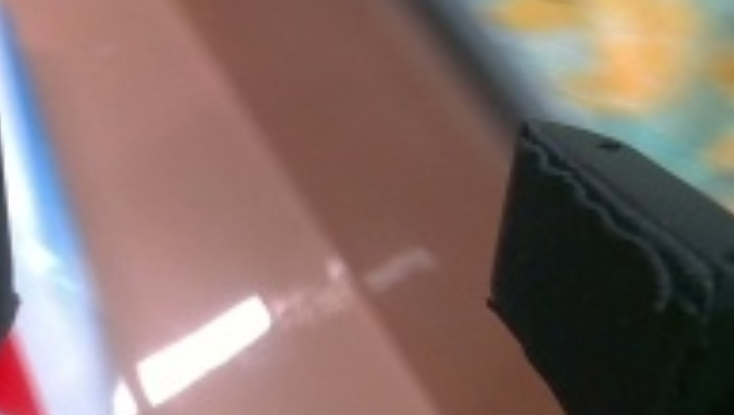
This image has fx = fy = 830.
**Question:** What's the camera depth reading for point (x=207, y=81)? Measure in centimetres.
**Answer:** 22.6

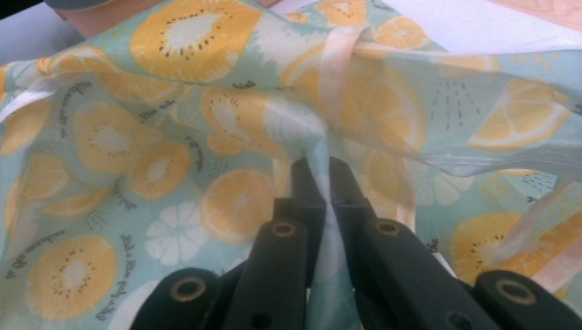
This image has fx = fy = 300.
**Question:** What's the camera depth reading for the fruit-print bag at (x=170, y=171)? Measure in centimetres.
**Answer:** 19.1

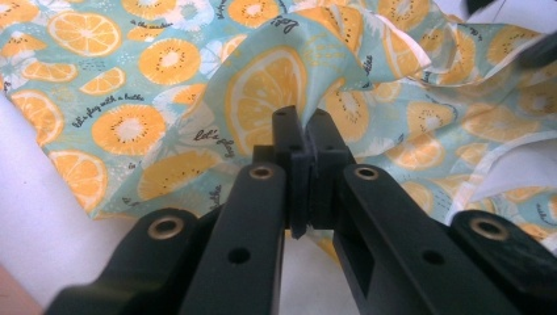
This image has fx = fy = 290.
**Question:** What's the camera depth reading for the printed fabric at (x=263, y=99)? Measure in centimetres.
**Answer:** 13.5

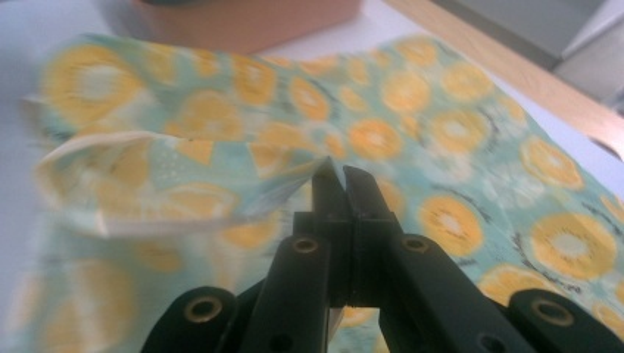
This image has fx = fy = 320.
**Question:** What's the camera depth reading for point (x=446, y=159)? Measure in centimetres.
**Answer:** 27.0

